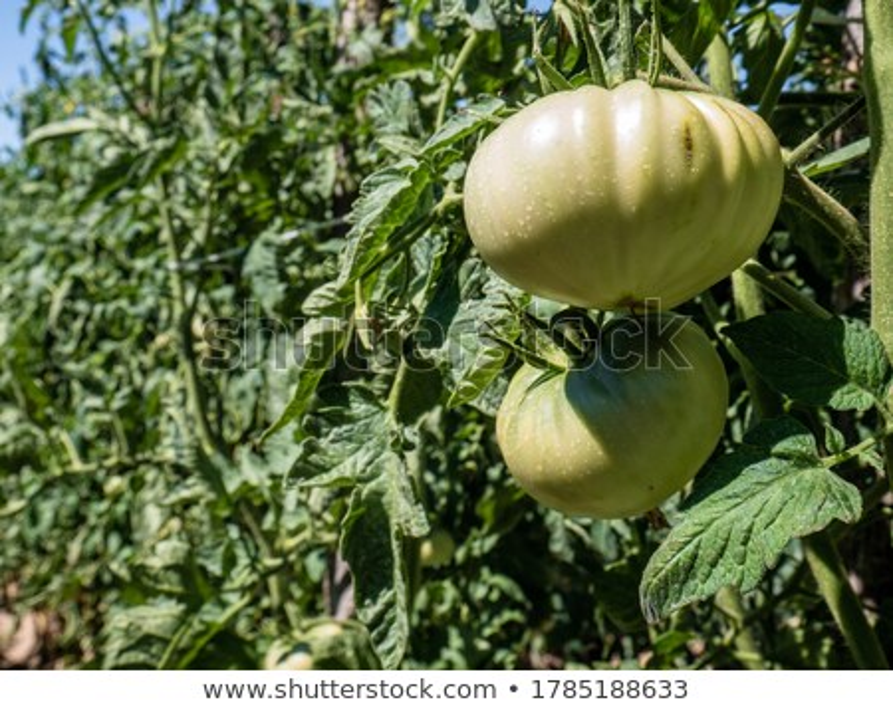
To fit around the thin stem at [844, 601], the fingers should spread 1.2cm.
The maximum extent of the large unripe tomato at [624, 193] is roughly 9.8cm.
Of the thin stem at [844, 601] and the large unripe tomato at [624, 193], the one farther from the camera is the thin stem.
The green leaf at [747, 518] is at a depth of 52.9cm.
